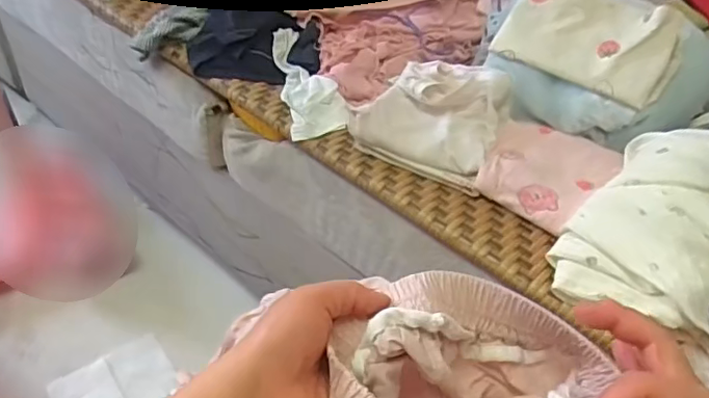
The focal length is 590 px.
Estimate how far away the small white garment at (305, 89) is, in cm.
72.9
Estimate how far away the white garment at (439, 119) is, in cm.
66.9
